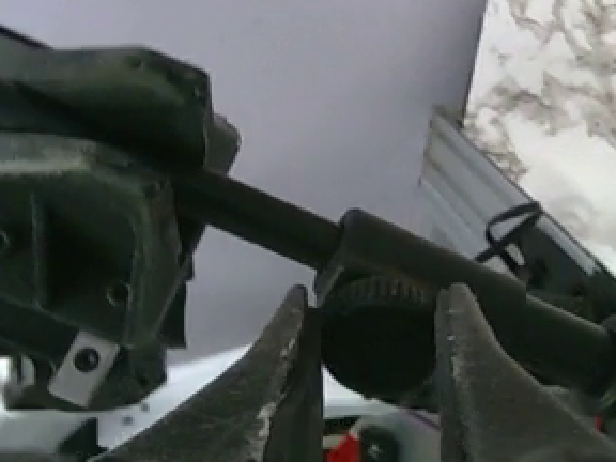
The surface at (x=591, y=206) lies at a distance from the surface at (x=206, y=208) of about 41.9 centimeters.
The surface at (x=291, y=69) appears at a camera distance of 71.1 centimeters.
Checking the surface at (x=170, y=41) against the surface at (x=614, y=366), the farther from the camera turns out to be the surface at (x=170, y=41).
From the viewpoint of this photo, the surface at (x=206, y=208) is 16.0 centimeters away.
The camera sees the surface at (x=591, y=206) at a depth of 52.7 centimeters.
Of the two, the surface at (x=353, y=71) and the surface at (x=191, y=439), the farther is the surface at (x=353, y=71).
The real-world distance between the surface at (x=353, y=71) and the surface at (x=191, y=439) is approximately 65.6 centimeters.
